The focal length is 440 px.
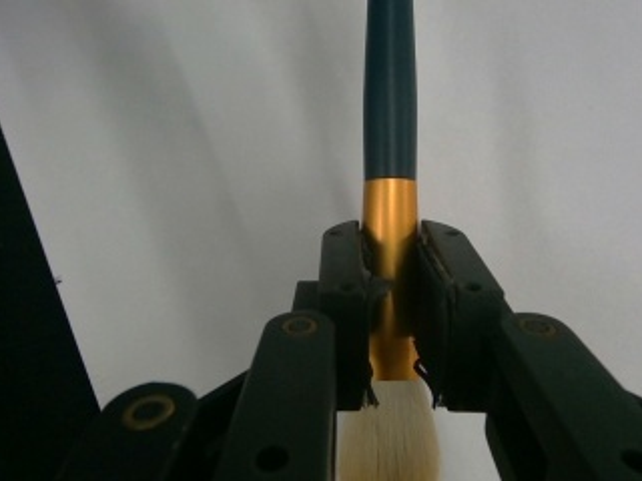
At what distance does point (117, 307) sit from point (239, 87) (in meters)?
0.11

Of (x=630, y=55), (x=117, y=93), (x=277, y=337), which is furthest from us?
(x=117, y=93)

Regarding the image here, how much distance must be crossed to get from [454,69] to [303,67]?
0.204 ft

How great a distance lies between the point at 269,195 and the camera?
189 millimetres

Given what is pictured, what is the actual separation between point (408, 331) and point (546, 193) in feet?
0.37

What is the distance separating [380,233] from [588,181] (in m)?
0.12

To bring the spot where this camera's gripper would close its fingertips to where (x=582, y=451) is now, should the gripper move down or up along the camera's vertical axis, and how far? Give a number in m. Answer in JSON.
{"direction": "down", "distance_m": 0.016}

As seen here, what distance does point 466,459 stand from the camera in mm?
178

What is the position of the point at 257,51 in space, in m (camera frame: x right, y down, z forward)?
(-0.026, -0.081, 0.187)

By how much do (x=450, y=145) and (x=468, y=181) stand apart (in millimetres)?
16

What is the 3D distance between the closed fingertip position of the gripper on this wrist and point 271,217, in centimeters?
8.7

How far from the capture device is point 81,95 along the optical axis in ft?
0.66

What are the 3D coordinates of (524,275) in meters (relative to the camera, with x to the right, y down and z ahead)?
(0.083, 0.014, 0.171)

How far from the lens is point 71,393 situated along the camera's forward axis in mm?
210

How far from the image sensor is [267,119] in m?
0.19

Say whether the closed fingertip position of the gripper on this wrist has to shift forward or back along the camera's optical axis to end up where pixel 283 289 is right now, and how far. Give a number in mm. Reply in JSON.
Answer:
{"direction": "forward", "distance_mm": 77}

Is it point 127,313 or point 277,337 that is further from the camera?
point 127,313

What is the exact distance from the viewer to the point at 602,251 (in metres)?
0.17

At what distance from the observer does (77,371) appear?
21.0 cm

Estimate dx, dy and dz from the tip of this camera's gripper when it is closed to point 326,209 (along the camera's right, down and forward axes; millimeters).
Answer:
(-14, -20, 73)

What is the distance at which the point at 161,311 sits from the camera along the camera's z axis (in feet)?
0.65

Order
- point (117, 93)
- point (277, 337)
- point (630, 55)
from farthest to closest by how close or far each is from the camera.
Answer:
point (117, 93)
point (630, 55)
point (277, 337)

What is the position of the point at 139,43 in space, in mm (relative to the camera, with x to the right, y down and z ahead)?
(-79, -86, 195)

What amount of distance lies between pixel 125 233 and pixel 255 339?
7.5 cm

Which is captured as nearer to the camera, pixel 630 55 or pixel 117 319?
pixel 630 55

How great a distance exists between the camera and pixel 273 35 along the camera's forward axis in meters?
0.18

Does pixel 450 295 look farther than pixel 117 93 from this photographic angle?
No
